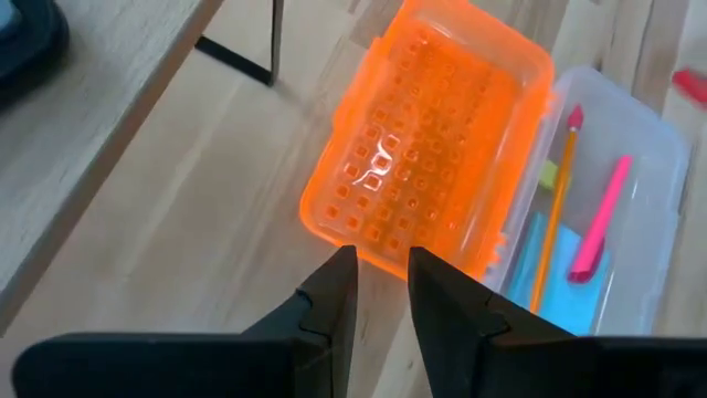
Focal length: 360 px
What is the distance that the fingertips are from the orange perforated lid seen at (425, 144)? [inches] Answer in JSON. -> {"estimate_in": 7.6}
